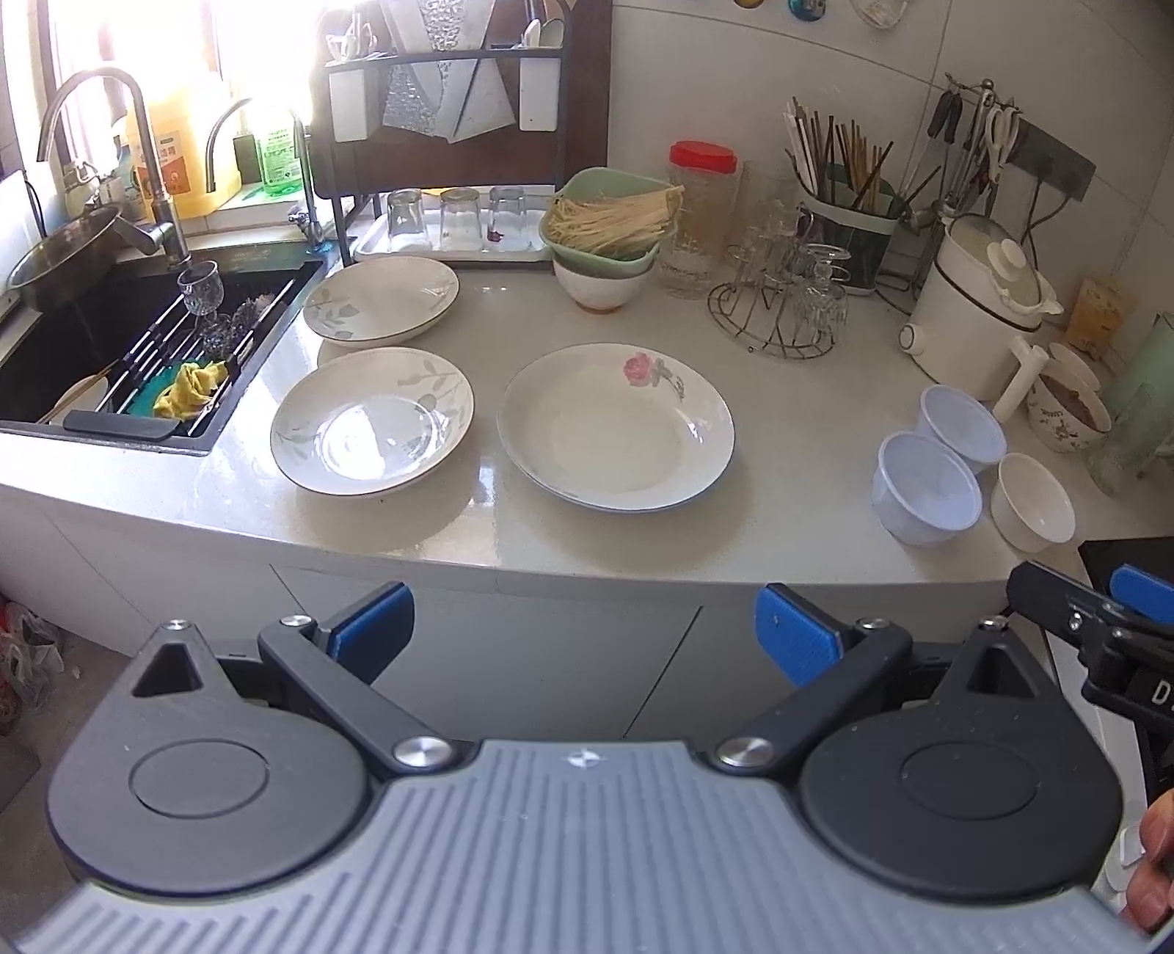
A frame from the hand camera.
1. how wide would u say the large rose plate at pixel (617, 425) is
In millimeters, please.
199 millimeters
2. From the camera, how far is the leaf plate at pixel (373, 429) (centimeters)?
47.3 centimeters
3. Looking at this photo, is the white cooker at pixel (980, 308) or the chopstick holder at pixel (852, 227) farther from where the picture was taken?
The chopstick holder
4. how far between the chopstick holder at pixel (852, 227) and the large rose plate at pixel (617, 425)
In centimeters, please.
47.0 centimeters
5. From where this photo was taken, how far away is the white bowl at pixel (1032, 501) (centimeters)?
45.9 centimeters
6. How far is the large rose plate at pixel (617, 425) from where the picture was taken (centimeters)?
49.5 centimeters
